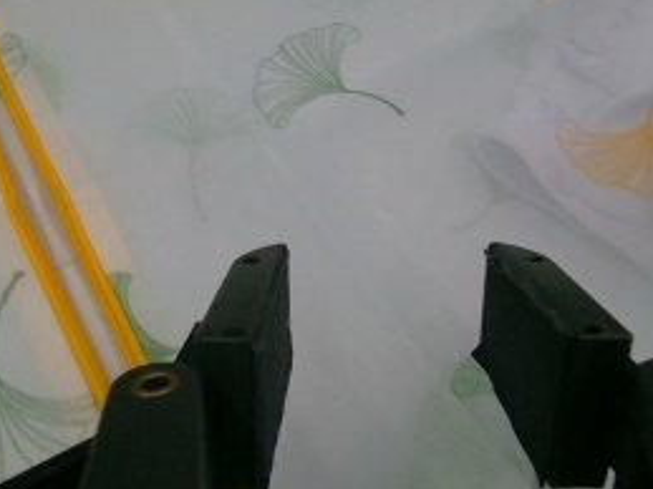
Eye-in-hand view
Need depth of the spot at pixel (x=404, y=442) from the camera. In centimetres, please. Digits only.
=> 15.7
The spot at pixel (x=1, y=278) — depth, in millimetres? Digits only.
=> 168
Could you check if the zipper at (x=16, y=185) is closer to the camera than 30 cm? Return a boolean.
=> true
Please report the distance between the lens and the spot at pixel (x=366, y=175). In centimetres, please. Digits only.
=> 21.0
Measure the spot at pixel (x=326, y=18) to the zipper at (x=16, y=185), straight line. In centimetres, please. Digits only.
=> 15.6
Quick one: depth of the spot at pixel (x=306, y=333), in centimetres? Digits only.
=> 17.2
